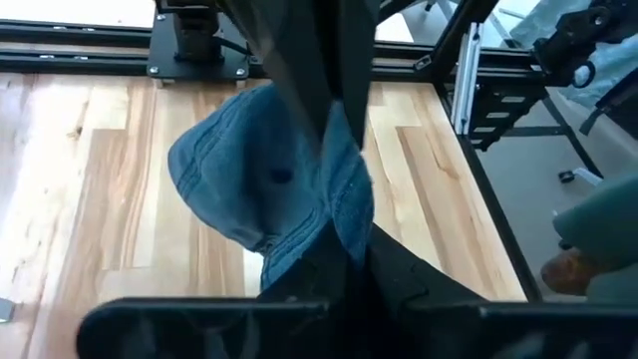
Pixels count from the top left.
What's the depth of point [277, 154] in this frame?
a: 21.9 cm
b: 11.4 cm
b
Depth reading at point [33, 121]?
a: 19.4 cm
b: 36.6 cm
b
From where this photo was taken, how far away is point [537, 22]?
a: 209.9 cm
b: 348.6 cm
a
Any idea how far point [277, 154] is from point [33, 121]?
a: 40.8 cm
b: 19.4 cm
a
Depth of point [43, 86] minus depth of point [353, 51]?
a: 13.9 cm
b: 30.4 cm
b
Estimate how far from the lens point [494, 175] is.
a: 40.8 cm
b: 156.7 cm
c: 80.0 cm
b
